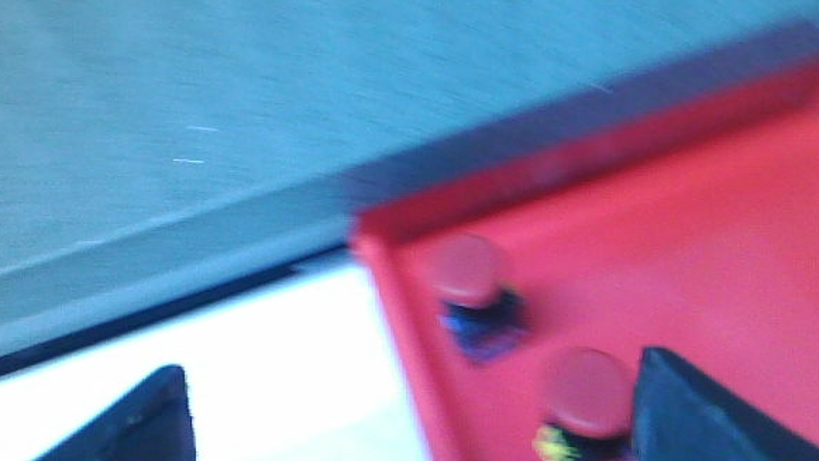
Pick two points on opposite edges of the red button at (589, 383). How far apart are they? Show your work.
True size ≈ 3.6 cm
Endpoints: (589, 348), (589, 436)
Apparent size = 436 - 348 = 88 px
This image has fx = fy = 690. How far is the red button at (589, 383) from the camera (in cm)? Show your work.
Distance from the camera = focal length · true size / apparent size = 690 · 3.6 / 88 = 28.2 cm
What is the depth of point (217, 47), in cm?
44.4
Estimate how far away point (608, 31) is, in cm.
39.2
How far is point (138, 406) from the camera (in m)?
0.096
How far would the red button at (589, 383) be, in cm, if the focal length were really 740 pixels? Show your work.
Distance from the camera = focal length · true size / apparent size = 740 · 3.6 / 88 = 30.3 cm
